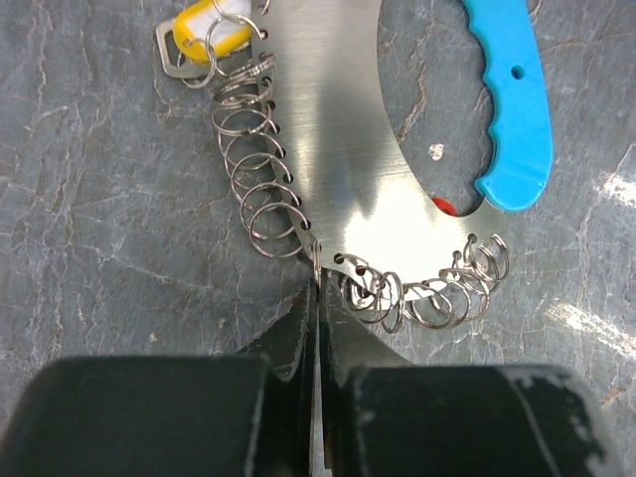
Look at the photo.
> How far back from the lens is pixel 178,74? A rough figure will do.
The camera is separated from pixel 178,74 by 0.15 metres.
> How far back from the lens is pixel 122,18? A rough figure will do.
The camera is separated from pixel 122,18 by 0.15 metres.
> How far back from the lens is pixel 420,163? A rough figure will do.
The camera is separated from pixel 420,163 by 0.16 metres.
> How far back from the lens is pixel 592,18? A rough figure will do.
The camera is separated from pixel 592,18 by 0.18 metres.
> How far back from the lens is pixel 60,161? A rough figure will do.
The camera is separated from pixel 60,161 by 0.14 metres.
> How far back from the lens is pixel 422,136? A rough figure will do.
The camera is separated from pixel 422,136 by 0.16 metres.
